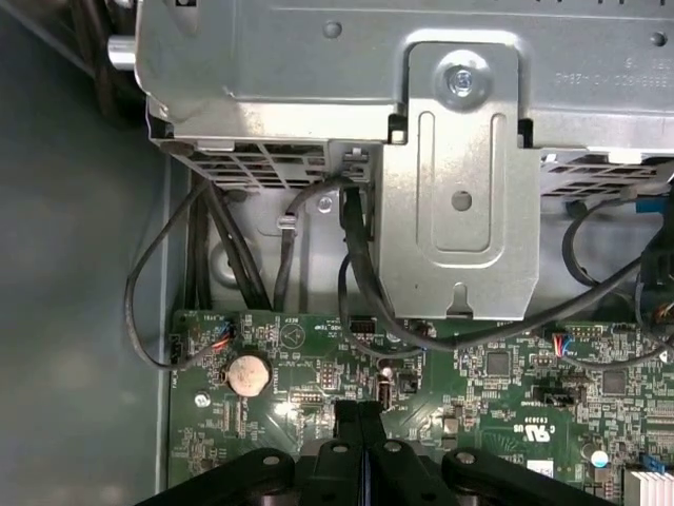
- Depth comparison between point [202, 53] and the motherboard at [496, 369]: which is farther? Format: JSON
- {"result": "motherboard at [496, 369]"}
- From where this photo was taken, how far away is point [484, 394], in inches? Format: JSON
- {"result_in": 8.1}
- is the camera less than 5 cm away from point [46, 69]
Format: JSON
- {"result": false}
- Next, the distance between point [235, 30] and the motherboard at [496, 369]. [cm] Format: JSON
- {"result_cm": 18.4}
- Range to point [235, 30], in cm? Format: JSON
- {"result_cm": 12.7}
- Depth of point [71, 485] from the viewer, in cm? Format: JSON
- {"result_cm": 13.4}
